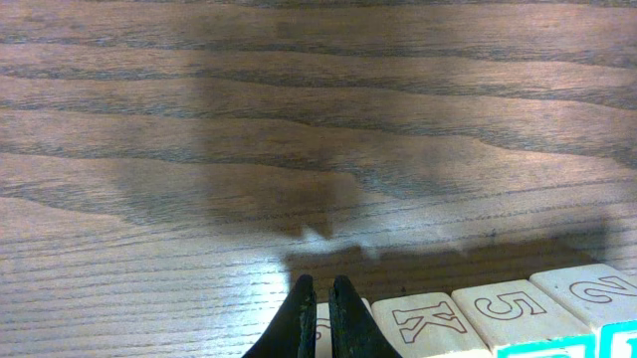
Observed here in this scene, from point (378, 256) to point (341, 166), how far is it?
1.40 inches

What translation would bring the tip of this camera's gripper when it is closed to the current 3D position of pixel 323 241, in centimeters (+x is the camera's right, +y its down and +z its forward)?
(0.2, -1.2, 1.9)

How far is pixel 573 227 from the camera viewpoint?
4.63 inches

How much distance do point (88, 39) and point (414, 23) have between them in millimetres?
100

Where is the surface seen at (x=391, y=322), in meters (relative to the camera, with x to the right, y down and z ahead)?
(0.023, 0.047, 0.106)

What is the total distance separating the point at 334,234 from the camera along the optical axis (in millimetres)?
114

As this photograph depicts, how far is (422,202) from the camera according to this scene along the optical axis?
0.370 feet

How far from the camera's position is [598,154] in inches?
4.42

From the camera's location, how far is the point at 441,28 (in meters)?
0.101

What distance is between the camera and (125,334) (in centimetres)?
11.8

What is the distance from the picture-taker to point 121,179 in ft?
0.348

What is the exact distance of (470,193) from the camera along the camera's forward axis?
0.371ft

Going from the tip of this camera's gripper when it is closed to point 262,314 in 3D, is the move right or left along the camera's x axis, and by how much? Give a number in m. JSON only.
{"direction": "left", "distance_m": 0.021}

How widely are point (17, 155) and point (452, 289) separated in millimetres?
156

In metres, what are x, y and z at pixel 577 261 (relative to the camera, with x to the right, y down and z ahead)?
(0.097, 0.031, 0.121)

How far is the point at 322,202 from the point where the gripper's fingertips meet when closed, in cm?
3.0

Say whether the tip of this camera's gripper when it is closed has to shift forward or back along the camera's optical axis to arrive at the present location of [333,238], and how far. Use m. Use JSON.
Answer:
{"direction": "forward", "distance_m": 0.019}

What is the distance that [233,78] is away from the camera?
0.101 m

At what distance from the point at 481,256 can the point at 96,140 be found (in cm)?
13.8

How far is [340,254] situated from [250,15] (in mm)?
83

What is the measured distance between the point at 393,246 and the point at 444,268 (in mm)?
22

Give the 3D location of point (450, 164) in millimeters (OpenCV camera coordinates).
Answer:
(44, -5, 110)
